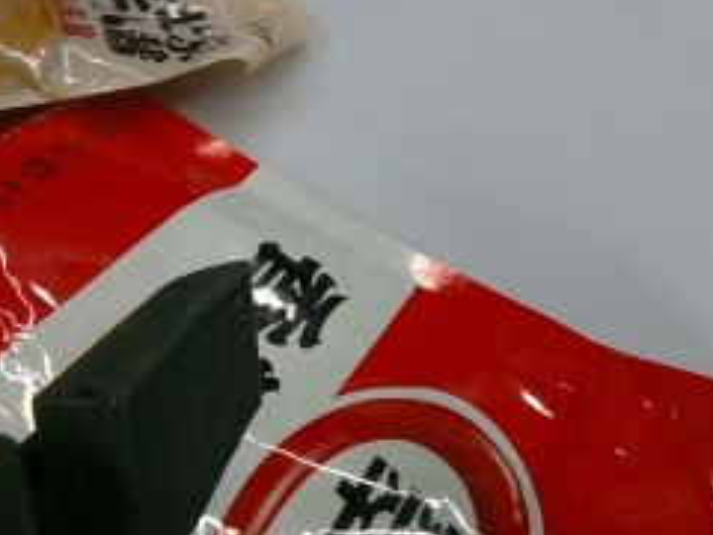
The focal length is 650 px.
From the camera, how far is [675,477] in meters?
0.14

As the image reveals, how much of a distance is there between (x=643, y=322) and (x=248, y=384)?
0.13 meters

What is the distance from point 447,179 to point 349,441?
0.303 ft

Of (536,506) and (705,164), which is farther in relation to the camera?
(705,164)

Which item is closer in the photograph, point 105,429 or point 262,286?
point 105,429

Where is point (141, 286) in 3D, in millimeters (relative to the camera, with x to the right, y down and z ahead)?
(-48, 4, 155)

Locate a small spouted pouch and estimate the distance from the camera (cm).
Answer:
[54, 22], 19.1 cm

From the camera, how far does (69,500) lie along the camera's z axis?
0.226ft

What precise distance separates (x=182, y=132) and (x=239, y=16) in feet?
0.18

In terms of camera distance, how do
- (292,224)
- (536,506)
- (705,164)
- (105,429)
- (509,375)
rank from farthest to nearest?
(705,164)
(292,224)
(509,375)
(536,506)
(105,429)

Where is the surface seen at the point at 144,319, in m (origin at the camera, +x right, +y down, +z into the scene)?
(-0.025, 0.006, 0.083)

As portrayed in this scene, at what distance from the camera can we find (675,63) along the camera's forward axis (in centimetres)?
25.4

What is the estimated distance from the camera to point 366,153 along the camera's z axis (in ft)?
0.68

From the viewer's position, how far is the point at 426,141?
0.696 feet

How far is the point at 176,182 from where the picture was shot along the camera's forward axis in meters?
0.17

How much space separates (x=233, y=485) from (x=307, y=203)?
8.1 cm

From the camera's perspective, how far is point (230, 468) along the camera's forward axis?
0.463 feet

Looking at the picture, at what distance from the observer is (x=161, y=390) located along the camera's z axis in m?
0.07
